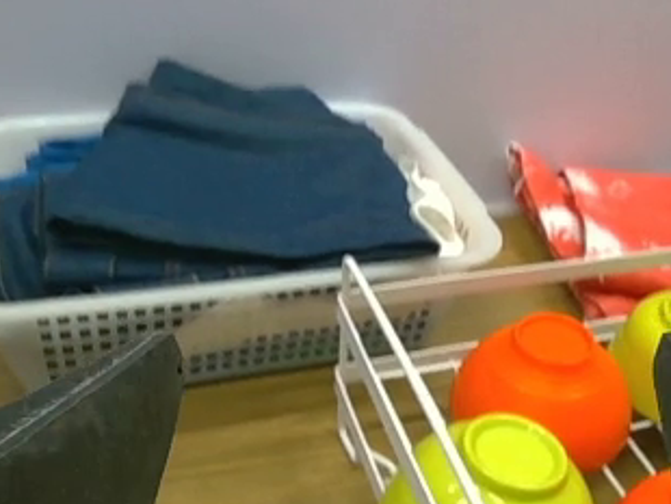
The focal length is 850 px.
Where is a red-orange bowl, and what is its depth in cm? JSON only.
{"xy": [540, 368], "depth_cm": 48.1}
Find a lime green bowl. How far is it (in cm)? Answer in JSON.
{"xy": [529, 485], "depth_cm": 38.5}
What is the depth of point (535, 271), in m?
0.548
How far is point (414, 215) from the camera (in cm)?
57.0
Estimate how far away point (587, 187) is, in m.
0.810
